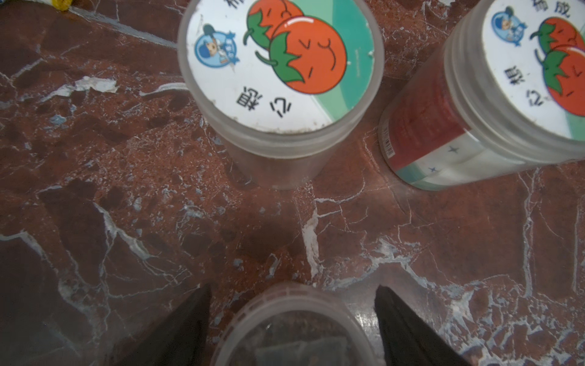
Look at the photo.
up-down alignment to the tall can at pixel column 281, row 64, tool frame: Up 0.09 m.
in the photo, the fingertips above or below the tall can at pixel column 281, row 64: Below.
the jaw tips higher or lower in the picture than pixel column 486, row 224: Lower.
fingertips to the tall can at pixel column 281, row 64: 0.09 m.
